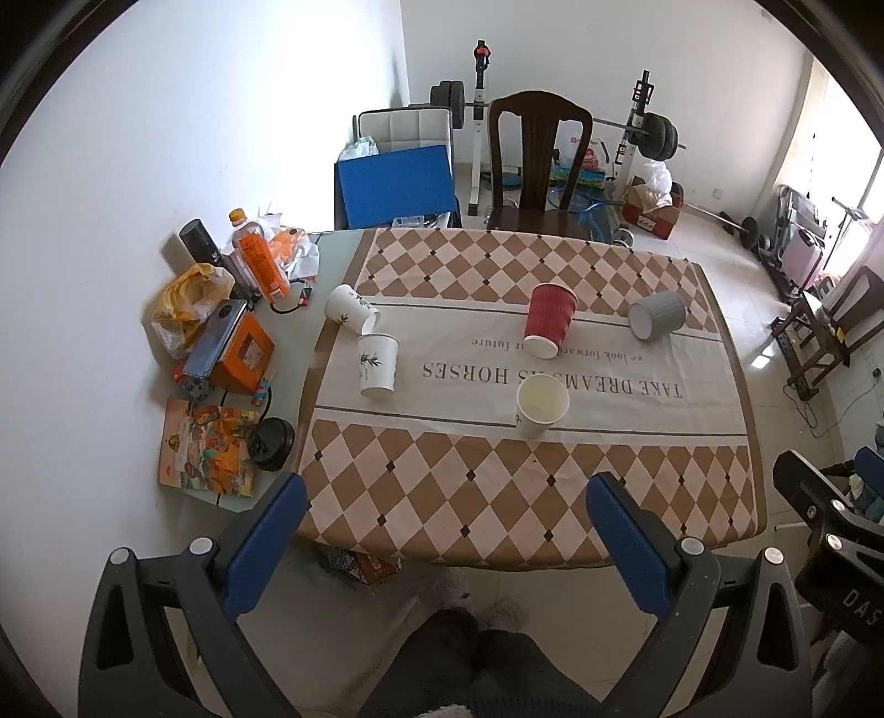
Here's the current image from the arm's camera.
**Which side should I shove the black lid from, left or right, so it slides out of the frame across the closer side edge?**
right

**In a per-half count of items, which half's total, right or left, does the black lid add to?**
left

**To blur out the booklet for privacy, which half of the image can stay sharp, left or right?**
right

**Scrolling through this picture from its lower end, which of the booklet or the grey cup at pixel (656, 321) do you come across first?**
the booklet

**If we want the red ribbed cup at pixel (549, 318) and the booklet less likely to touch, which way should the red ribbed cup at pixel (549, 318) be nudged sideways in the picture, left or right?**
right

